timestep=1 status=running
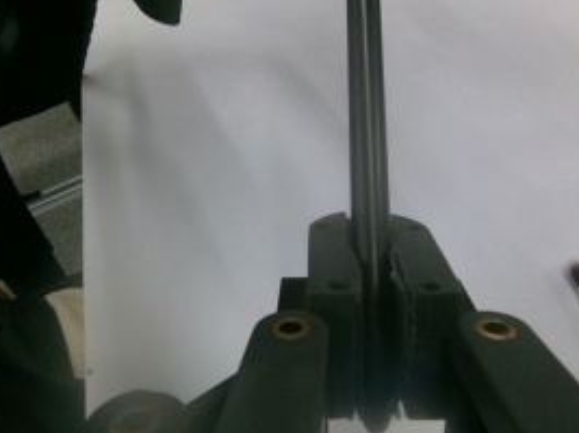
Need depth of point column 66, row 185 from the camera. 1435 millimeters
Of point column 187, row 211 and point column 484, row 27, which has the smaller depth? point column 187, row 211
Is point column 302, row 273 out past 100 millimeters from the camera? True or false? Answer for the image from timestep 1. true
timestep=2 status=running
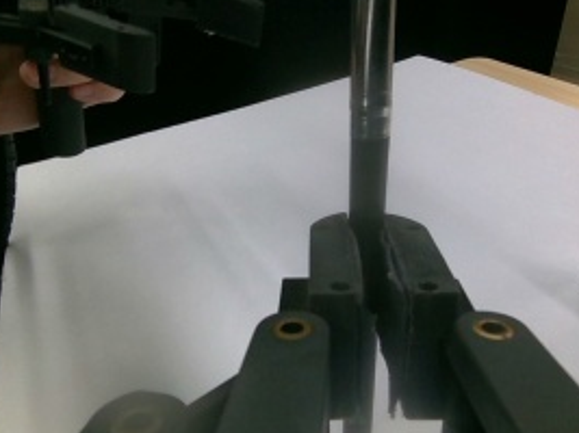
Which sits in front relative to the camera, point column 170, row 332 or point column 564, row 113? point column 170, row 332
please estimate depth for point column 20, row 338 290 millimeters
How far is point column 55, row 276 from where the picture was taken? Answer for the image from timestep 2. 336 millimeters
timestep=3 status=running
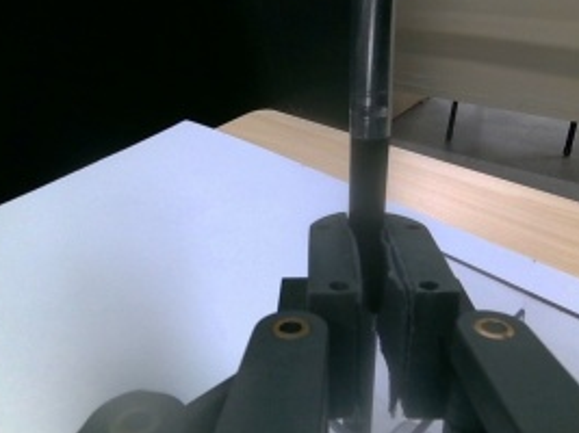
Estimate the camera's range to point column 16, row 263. 356 millimeters
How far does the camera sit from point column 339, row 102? 1226 millimeters
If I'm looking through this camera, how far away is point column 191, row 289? 298 millimeters
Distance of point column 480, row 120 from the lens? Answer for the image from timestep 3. 1848 millimeters
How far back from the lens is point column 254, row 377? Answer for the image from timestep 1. 59 millimeters
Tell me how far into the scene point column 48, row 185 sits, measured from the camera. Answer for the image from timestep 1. 1472 millimeters
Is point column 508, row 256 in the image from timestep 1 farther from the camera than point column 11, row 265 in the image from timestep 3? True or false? false
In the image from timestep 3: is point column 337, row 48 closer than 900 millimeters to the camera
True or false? false
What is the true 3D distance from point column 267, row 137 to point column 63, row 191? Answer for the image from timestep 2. 195 millimeters
